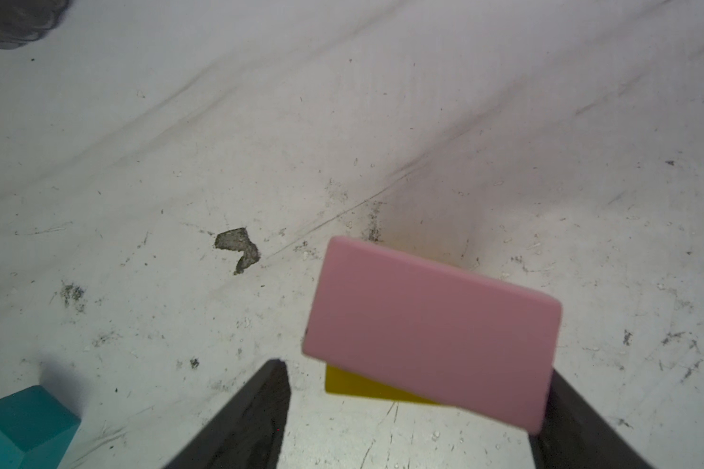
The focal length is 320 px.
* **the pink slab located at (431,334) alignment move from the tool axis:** Right: 0.8 centimetres, up: 2.3 centimetres
